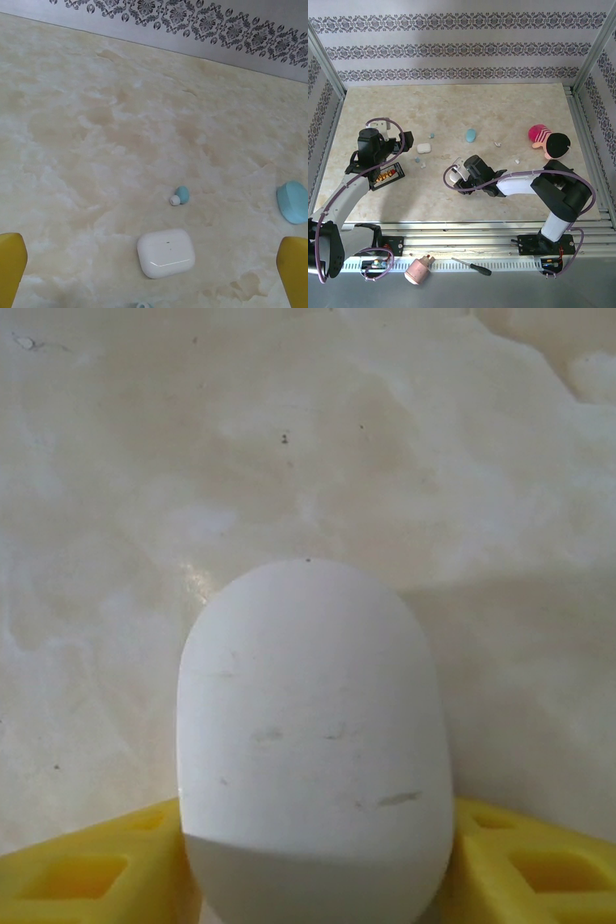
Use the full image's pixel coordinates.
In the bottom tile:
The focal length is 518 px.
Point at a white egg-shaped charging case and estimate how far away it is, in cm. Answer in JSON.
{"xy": [315, 726], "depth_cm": 7.5}
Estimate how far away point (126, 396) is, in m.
0.122
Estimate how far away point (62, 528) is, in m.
0.114
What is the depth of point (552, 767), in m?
0.096
